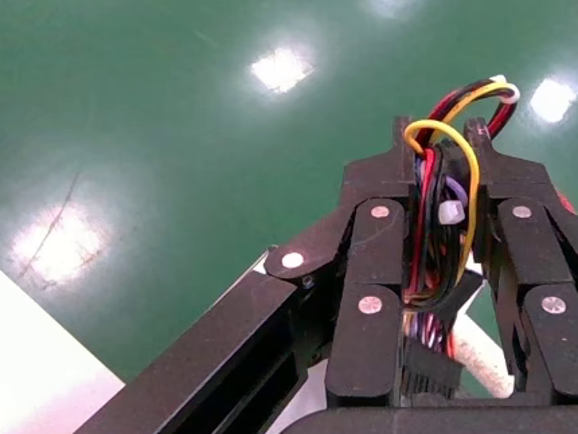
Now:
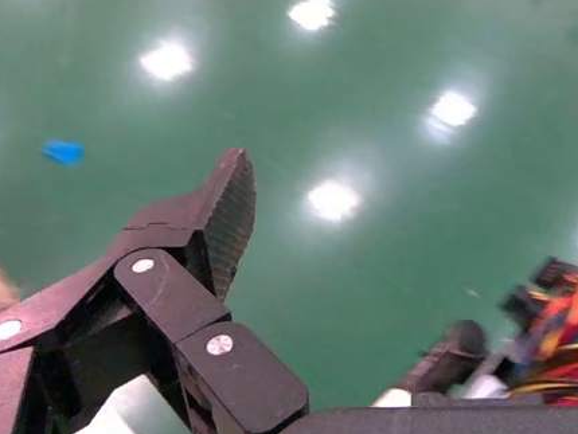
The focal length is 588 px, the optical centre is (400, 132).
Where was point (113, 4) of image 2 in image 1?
out of view
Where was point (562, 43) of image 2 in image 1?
out of view
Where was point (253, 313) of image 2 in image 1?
[190, 186]
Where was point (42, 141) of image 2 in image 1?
out of view
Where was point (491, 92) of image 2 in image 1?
out of view
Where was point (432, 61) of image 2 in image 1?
out of view
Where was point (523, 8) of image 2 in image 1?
out of view
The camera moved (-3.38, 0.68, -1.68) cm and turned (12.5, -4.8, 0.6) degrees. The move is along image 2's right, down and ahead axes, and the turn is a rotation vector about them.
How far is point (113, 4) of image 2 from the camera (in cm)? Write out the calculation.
Match in image 1: out of view, so can't triangulate
Depth ≈ 201.2 cm
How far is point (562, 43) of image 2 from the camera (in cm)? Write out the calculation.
Match in image 1: out of view, so can't triangulate
Depth ≈ 321.0 cm
